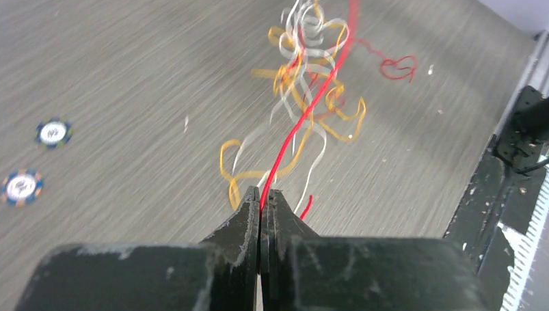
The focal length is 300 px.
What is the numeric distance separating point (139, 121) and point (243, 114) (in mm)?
140

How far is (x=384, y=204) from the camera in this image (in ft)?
1.376

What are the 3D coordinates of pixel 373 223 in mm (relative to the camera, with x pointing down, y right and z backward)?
(93, 135, -404)

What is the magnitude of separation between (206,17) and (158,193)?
0.298 metres

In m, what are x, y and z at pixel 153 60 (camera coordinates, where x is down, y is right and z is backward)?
(-0.139, -0.177, -0.427)

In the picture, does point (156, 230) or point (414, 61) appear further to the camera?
point (414, 61)

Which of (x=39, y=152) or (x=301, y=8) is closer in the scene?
(x=39, y=152)

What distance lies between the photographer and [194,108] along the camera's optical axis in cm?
41.2

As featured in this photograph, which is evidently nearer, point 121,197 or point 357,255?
point 357,255

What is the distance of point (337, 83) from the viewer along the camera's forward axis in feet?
1.591

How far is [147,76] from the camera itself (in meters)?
0.415

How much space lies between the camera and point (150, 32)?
1.458 ft

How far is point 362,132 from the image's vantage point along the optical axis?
0.459 metres

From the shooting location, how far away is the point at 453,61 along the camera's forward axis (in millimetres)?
569

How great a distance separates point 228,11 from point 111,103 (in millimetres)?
246

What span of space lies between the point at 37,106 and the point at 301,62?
376 millimetres

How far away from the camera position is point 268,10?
51.4cm
